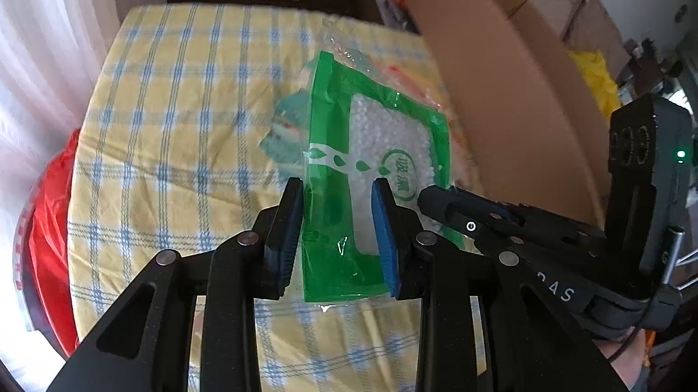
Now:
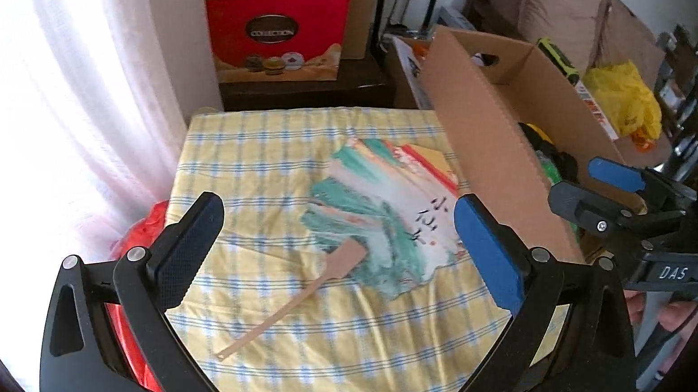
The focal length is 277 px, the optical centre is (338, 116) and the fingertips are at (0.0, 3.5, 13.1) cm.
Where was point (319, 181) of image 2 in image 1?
[287, 95]
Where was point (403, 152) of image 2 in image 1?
[390, 74]
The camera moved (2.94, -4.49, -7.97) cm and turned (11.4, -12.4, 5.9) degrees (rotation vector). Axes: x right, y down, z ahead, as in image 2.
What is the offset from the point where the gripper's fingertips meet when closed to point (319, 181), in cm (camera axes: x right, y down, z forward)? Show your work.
Match in image 1: (287, 95)
Lens distortion: small
Corrected for the turn = (287, 95) rotated by (-11.4, 12.4, -5.9) degrees = (348, 153)
Parallax in x = 348 − 319 = 29 px
Pixels from centre = 348 − 338 = 10 px
Depth = (focal length × move right − pixels from centre × move ahead) / parallax = (277 × 2.94 − 10 × (-7.97)) / 29 = (814.38 − (-79.7)) / 29 = 894.08 / 29 = 30.8 cm
Right of the camera ≈ -2.1 cm
Down from the camera ≈ 7.4 cm
From the fingertips = (right, down, depth) − fingertips = (-2.1, 7.4, 30.8) − (0.0, 3.5, 13.1) = (-2.1, 3.9, 17.7) cm
Between the fingers? no
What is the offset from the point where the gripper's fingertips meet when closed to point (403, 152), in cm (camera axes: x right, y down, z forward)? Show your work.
Match in image 1: (390, 74)
Lens distortion: small
Corrected for the turn = (390, 74) rotated by (-11.4, 12.4, -5.9) degrees = (453, 120)
Parallax in x = 453 − 403 = 50 px
Pixels from centre = 453 − 338 = 115 px
Depth = (focal length × move right − pixels from centre × move ahead) / parallax = (277 × 2.94 − 115 × (-7.97)) / 50 = (814.38 − (-916.55)) / 50 = 1730.93 / 50 = 34.6 cm
Right of the camera ≈ 8.4 cm
Down from the camera ≈ 4.6 cm
From the fingertips = (right, down, depth) − fingertips = (8.4, 4.6, 34.6) − (0.0, 3.5, 13.1) = (8.4, 1.1, 21.5) cm
Between the fingers? no
